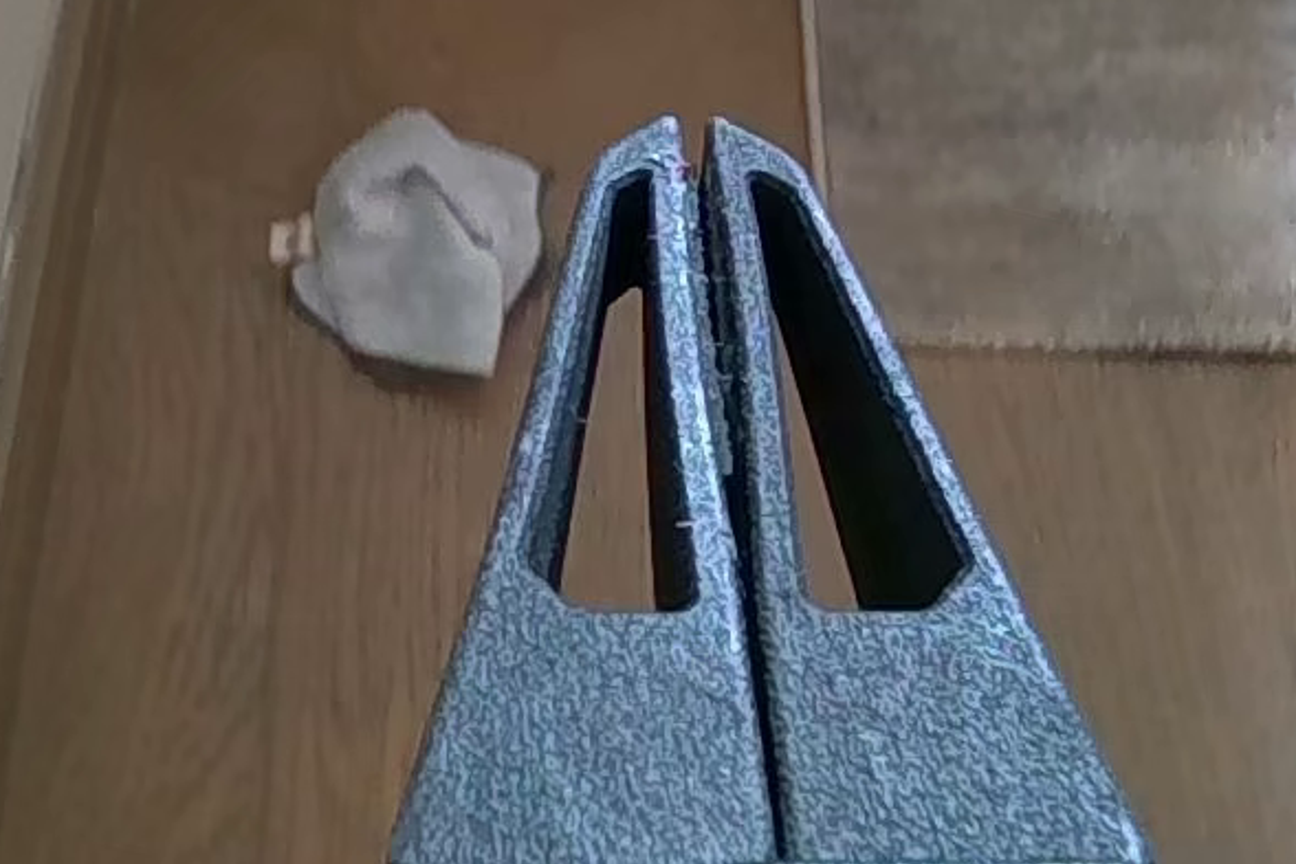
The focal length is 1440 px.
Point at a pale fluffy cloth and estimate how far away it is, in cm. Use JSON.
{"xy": [405, 251], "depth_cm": 73.2}
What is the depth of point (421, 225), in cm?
72.9
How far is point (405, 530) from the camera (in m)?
0.725
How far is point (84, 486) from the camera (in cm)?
72.7
